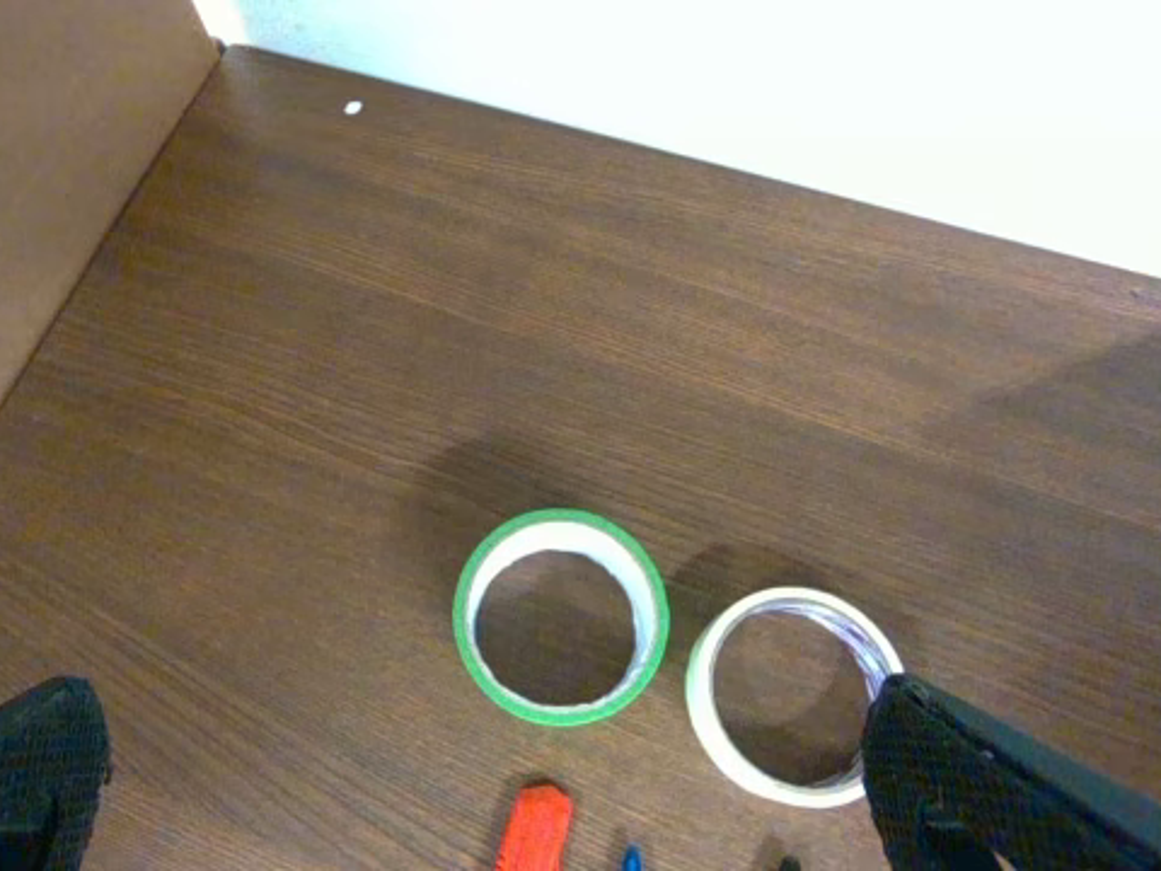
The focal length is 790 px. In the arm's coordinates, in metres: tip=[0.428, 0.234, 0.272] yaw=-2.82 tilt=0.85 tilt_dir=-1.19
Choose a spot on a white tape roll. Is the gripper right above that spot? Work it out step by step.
White tape roll: pixel (789, 601)
Where the gripper would land: (525, 750)
Error right in the image ~ 0.120 m
Error up in the image ~ 0.064 m
Image right, in the arm's axes = (cos(yaw), sin(yaw)) = (cos(-2.82), sin(-2.82)) = (-0.949, -0.316)
Image up, in the arm's axes = (-sin(yaw), cos(yaw)) = (0.316, -0.949)
Move = error right * image right + error up * image up = 0.120 * (-0.949, -0.316) + 0.064 * (0.316, -0.949) = (-0.094, -0.099) m
Target = tip + move = (0.428, 0.234) + (-0.094, -0.099) = (0.334, 0.135) m
Length of the move = sqrt((-0.094)**2 + (-0.099)**2) = 0.137 m
Lined up (within 0.02 m)? 0.137 >= 0.02, so no
